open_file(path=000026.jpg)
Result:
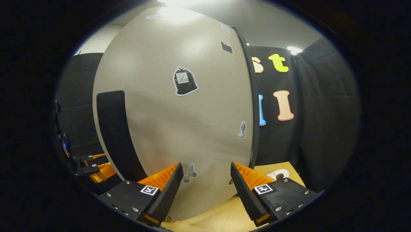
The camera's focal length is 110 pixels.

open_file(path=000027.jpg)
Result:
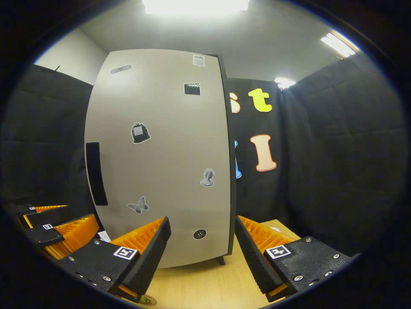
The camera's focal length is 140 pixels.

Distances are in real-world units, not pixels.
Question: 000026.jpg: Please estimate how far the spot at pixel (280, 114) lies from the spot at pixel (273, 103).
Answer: 5.3 inches

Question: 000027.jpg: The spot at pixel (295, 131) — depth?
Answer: 36.7 inches

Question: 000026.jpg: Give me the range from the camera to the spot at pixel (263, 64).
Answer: 32.9 inches

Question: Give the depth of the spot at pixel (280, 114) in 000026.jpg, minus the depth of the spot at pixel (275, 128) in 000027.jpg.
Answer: -11.5 inches

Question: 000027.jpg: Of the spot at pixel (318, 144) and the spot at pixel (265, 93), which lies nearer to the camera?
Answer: the spot at pixel (318, 144)

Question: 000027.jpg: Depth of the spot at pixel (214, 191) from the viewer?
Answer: 13.2 inches

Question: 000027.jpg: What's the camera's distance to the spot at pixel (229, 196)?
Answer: 14.1 inches

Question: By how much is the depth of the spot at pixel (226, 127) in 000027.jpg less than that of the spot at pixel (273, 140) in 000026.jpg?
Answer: 15.6 inches

